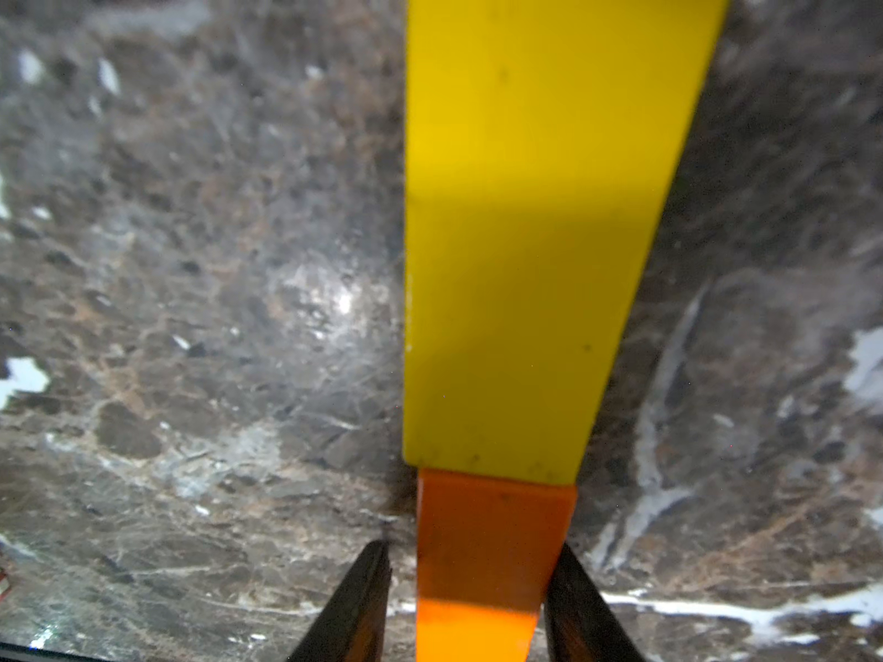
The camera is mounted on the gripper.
How would the gripper need to translate, in its own coordinates, for its tips to touch the orange bar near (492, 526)? Round it. Use a full sentence. The move is 0.00 metres to the right, 0.03 metres up and 0.01 metres back.
